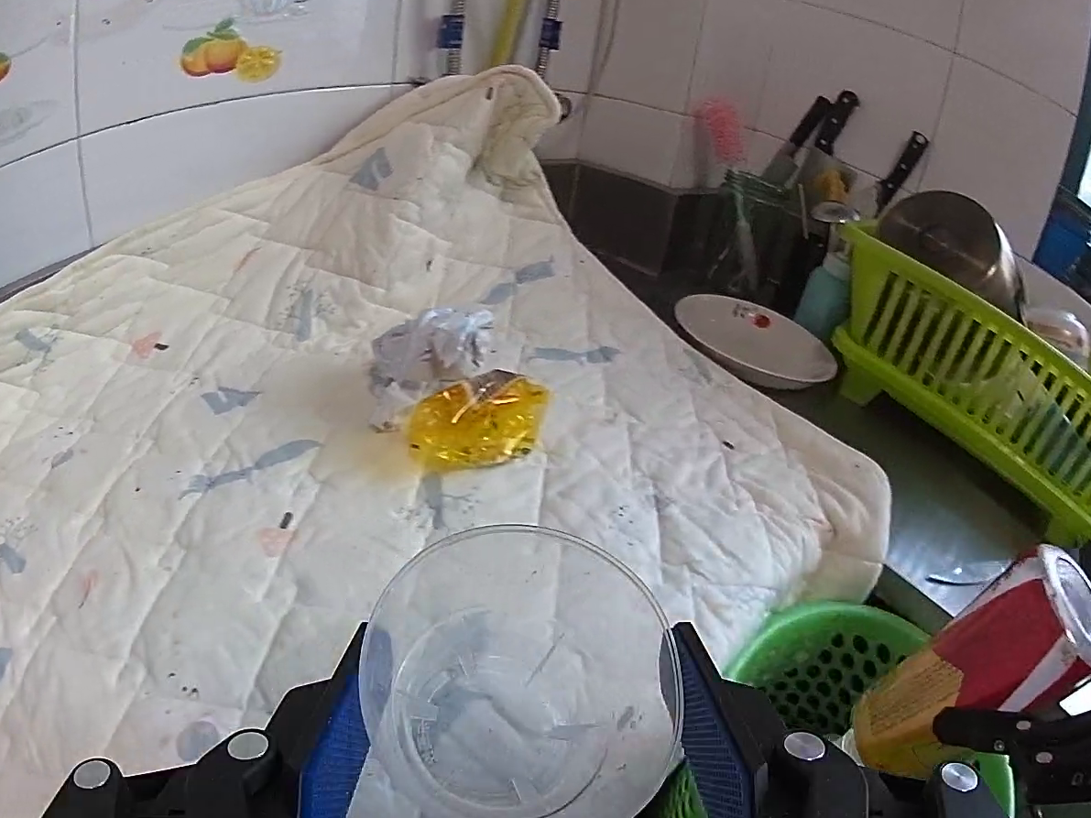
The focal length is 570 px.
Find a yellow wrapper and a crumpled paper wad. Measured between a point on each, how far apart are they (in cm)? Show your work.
Yellow wrapper: pixel (476, 430), depth ≈ 35.0 cm
Crumpled paper wad: pixel (435, 343), depth ≈ 35.0 cm
Gap in the image plane ≈ 6.3 cm
Depth gap = 35.0 − 35.0 = 0.0 cm
Distance = √(gap in the image plane² + depth gap²) = √(6.3² + 0.0²) = 6.3 cm
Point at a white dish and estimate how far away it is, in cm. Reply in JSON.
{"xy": [751, 338], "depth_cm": 58.7}
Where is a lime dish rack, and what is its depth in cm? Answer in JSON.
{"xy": [998, 384], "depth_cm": 39.6}
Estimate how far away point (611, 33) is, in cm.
57.1
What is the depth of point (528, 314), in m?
0.510
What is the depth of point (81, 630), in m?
0.230
